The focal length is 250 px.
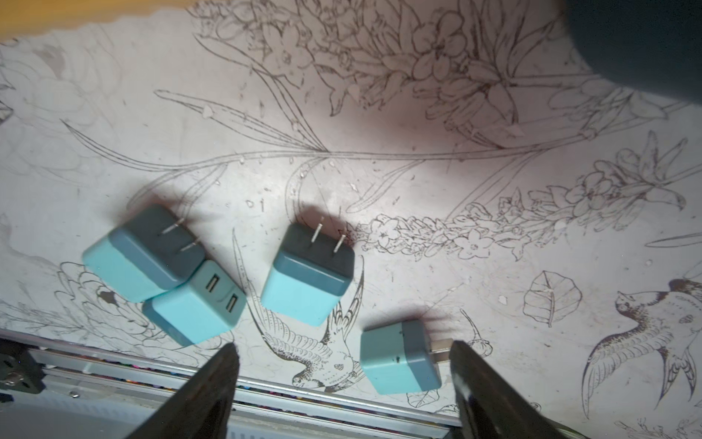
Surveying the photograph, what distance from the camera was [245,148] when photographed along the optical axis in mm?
123

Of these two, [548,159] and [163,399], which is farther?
[163,399]

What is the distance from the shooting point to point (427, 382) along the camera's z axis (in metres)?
0.166

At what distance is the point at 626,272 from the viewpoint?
5.86 inches

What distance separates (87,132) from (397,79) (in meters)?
0.155

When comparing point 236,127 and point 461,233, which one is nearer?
point 236,127

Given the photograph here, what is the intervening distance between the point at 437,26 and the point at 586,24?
5.4cm

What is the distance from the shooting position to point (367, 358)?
6.48 inches

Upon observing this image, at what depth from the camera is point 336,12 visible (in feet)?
0.311

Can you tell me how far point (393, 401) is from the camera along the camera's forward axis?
0.770 ft

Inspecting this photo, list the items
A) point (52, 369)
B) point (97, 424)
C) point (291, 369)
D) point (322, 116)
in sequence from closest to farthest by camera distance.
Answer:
1. point (322, 116)
2. point (291, 369)
3. point (52, 369)
4. point (97, 424)

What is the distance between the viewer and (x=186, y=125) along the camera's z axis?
0.119 meters

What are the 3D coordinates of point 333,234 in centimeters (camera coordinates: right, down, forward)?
(-1.1, 0.8, 14.6)

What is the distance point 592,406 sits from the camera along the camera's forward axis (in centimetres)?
22.0

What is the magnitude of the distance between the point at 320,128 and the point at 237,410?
0.288 m

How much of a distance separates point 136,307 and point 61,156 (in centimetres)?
11.2

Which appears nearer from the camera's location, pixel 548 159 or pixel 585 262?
pixel 548 159

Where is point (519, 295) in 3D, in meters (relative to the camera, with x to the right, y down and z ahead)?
(0.107, 0.045, 0.162)

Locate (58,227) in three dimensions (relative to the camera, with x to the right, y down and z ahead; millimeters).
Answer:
(-186, 5, 153)

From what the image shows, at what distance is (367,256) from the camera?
0.500 ft

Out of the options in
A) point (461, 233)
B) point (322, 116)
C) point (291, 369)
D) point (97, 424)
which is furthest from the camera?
point (97, 424)

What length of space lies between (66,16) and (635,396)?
42.1 centimetres

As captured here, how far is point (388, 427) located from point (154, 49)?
33.2 centimetres
